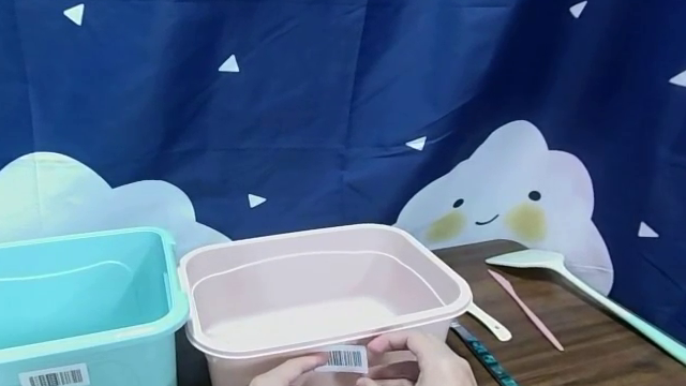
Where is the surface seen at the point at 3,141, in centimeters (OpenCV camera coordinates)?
(-38.3, -6.4, 54.0)

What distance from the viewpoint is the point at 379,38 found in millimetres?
630

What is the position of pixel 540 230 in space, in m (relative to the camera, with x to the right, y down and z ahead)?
(0.312, 0.067, 0.863)

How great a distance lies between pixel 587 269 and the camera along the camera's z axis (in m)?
0.77

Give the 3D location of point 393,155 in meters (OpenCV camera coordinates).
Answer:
(0.064, -0.055, 0.694)

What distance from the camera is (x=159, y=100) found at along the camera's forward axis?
57.8 cm

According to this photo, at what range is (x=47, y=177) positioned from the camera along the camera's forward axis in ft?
1.82

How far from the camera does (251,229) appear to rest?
0.72 m

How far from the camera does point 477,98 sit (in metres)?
0.69

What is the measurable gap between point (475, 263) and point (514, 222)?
11.2 cm

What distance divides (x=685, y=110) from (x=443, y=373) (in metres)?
0.46

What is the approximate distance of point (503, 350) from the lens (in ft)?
2.03

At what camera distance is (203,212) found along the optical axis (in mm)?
684

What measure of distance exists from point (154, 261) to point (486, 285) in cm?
46.6

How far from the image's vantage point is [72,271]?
1.821 ft
